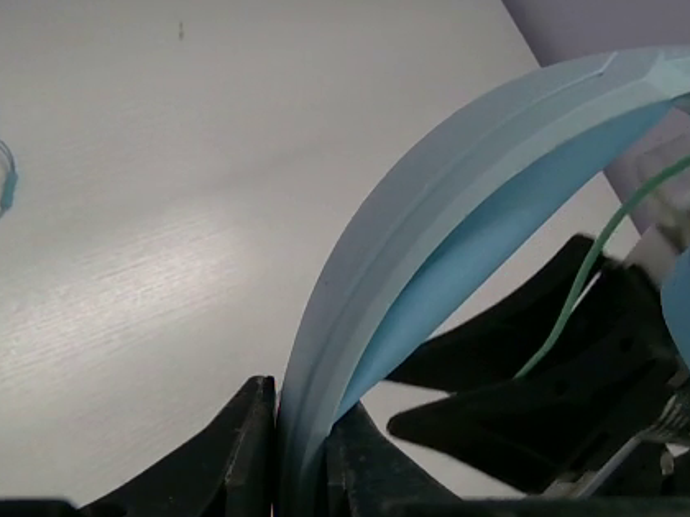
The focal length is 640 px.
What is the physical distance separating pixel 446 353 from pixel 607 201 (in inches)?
22.11

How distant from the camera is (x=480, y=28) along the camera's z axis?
804 mm

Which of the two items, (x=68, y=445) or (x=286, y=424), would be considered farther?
(x=68, y=445)

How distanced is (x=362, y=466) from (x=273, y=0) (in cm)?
62.8

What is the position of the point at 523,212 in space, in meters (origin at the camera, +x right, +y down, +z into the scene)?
(0.034, -0.008, 0.125)

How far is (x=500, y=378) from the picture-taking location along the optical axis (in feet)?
1.10

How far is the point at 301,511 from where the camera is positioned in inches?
4.33

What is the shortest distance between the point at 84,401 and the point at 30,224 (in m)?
0.13

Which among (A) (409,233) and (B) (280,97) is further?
(B) (280,97)

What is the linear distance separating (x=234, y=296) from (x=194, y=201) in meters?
0.08

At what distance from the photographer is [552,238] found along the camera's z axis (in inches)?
28.47

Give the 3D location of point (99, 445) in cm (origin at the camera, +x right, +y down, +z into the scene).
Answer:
(-16.2, 12.4, 40.9)

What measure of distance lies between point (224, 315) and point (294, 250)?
0.298 feet

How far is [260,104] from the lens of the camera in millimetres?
590

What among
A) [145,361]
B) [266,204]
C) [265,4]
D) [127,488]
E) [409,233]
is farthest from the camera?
[265,4]

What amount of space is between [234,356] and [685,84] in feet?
1.33

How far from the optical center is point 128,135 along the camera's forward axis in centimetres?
51.2

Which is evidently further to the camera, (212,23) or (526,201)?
(212,23)

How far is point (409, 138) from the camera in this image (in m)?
0.67

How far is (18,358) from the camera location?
0.41 metres

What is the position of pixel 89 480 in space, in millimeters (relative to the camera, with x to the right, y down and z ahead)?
(-165, 143, 398)

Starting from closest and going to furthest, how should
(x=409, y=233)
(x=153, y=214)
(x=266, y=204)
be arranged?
(x=409, y=233) < (x=153, y=214) < (x=266, y=204)

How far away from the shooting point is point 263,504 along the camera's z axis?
112 mm
